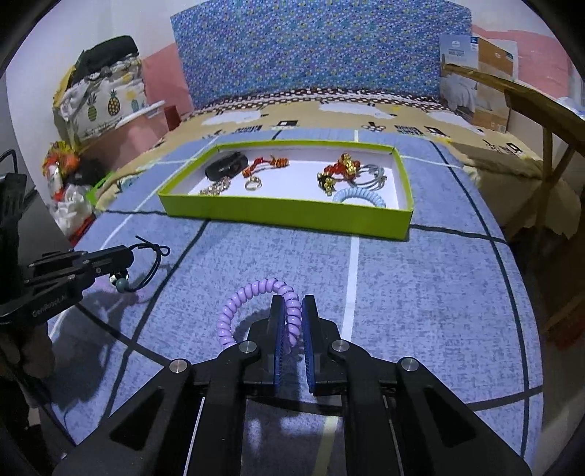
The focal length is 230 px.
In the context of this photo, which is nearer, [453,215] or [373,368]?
[373,368]

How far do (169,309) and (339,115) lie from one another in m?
0.855

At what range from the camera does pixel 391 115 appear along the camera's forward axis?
74.5 cm

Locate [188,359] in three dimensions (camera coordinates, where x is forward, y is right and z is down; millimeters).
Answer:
(130, -71, 79)

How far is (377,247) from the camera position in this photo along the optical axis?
18.4 centimetres

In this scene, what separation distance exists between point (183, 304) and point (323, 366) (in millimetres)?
137

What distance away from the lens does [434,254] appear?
17.0 centimetres

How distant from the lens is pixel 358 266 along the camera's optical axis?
6.85 inches

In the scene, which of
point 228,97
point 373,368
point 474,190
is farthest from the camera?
point 228,97

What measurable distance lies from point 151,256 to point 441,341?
0.273m

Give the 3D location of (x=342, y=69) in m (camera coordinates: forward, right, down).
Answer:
(1.021, 0.312, -1.059)

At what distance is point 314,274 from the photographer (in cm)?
17.3

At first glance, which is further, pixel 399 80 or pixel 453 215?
pixel 399 80

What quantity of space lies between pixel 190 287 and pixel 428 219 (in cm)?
23.7

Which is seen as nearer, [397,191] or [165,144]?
[397,191]

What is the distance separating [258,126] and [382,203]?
26.12 inches

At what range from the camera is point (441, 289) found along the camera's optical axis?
0.146 meters

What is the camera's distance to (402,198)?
210 millimetres

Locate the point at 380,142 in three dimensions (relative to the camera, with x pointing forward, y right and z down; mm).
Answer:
(344, 156, -181)

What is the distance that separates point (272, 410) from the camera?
0.105m

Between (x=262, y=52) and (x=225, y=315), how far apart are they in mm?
1500

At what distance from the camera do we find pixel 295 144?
30.3 centimetres

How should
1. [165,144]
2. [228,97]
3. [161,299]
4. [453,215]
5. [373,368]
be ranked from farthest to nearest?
[228,97] > [165,144] > [453,215] > [161,299] > [373,368]
